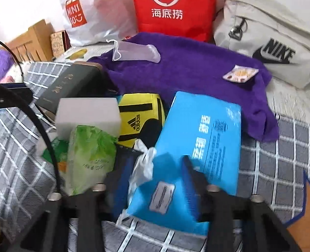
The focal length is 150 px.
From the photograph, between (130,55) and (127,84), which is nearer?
(127,84)

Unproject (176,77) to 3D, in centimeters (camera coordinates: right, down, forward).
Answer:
(4.3, -9.4, 28.2)

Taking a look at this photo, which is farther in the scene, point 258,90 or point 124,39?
point 124,39

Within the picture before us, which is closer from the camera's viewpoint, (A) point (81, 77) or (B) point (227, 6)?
(A) point (81, 77)

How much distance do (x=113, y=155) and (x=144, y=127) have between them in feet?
0.145

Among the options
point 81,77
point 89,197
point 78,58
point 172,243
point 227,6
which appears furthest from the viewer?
point 78,58

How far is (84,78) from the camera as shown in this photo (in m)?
0.217

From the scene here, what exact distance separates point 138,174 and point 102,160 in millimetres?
45

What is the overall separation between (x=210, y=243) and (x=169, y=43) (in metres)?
0.402

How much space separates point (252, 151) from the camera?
0.184m

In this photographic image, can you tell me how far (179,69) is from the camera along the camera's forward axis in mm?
299

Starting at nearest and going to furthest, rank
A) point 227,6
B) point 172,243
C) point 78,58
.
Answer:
1. point 172,243
2. point 227,6
3. point 78,58

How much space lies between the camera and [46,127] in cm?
23.4

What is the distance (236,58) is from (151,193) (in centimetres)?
33.5

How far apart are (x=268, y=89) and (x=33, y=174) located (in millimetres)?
491

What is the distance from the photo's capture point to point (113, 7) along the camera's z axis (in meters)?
0.333

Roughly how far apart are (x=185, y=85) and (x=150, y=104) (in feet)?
0.292

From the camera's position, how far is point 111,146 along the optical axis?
6.20 inches

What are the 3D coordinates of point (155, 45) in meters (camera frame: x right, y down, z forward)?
(0.002, -0.213, 0.360)

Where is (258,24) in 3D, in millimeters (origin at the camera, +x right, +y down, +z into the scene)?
(242, -233, 228)

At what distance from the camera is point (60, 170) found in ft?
0.464

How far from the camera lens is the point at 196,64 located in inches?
12.22

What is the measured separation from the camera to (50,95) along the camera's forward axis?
7.76 inches
